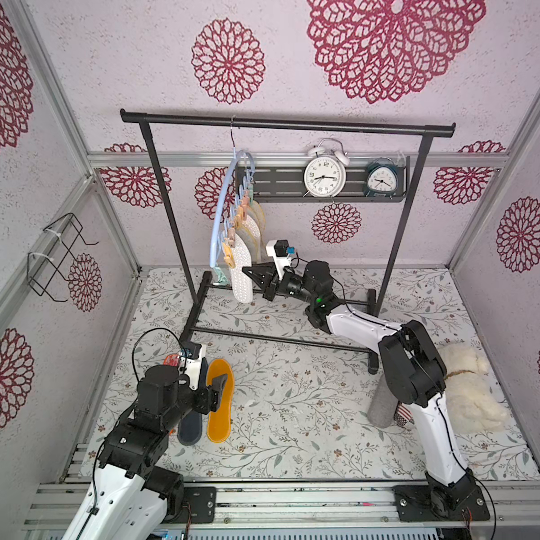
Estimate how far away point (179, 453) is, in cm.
82.9
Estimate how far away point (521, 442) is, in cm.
85.1
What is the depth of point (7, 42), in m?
0.691
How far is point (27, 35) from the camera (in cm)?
71.8
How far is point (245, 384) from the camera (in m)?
0.947
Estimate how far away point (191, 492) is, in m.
0.771
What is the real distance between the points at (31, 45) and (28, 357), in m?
0.686
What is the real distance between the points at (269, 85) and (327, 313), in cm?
57.1
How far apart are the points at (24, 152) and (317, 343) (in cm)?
86.6
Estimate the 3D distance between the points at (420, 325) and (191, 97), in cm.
76.2
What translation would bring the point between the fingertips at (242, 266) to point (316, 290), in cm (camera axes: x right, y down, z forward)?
17.8, 6.3, -7.7
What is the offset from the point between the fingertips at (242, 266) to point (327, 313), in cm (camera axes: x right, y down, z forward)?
20.2, 11.5, -9.0
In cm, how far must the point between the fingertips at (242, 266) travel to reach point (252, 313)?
29.3
